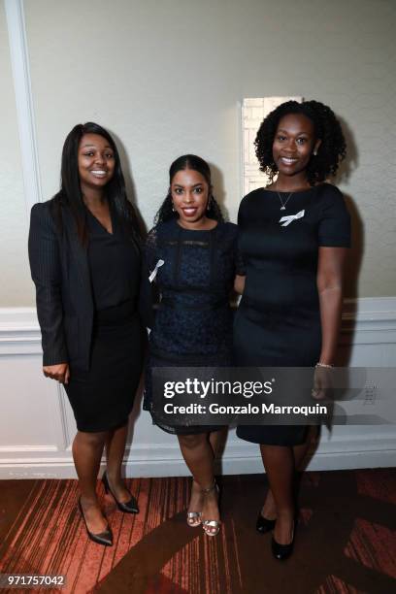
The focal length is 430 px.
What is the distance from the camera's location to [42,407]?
2.27 metres

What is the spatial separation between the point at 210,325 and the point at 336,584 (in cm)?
113

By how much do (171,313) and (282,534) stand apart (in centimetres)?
106

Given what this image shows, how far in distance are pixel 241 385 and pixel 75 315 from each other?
0.74 meters

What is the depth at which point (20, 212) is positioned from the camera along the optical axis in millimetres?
2061

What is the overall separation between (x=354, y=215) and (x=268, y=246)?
70 centimetres

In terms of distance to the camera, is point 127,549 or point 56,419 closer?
point 127,549

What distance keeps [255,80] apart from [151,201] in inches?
28.0

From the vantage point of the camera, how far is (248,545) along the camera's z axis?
1.89 m

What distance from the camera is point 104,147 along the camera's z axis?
5.49 ft

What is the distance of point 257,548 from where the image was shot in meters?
1.87

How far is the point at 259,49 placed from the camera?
190cm

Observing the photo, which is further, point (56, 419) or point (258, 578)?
point (56, 419)

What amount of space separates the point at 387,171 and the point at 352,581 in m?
1.77

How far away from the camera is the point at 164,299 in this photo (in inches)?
70.3

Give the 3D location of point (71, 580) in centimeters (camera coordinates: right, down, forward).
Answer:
(-51, 114, 173)

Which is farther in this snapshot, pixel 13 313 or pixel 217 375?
pixel 13 313

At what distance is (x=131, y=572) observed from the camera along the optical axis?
69.2 inches

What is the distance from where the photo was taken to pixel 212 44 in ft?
6.20

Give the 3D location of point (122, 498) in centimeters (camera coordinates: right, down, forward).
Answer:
(-37, 98, 210)

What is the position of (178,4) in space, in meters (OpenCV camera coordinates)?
(-0.09, -1.26, 1.86)
